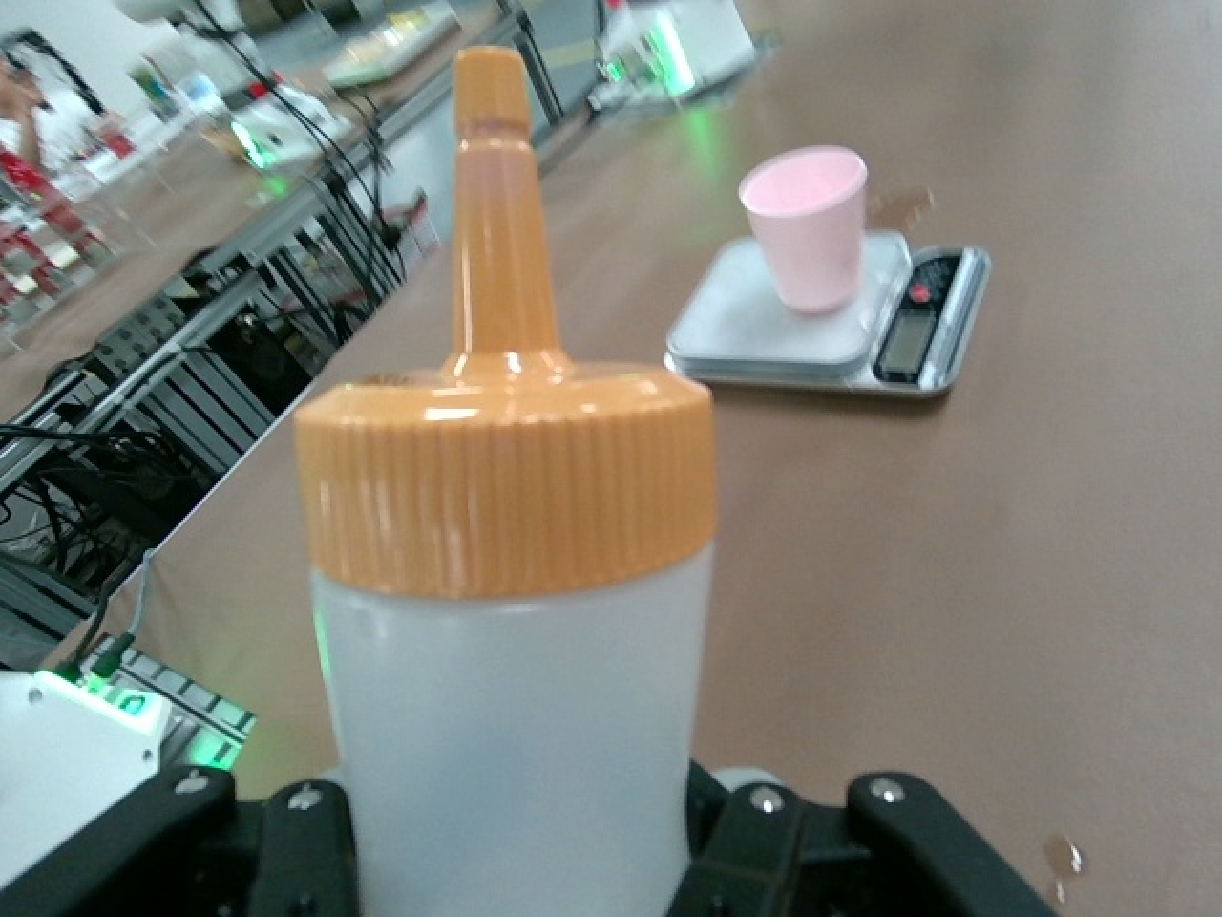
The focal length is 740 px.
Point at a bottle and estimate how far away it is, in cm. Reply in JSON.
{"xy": [510, 505], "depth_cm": 7.0}
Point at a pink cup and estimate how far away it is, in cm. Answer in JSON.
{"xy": [804, 199], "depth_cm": 47.7}
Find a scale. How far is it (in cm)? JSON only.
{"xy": [898, 342], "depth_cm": 48.0}
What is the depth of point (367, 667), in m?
0.079
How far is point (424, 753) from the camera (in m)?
0.079
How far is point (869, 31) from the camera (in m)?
0.896
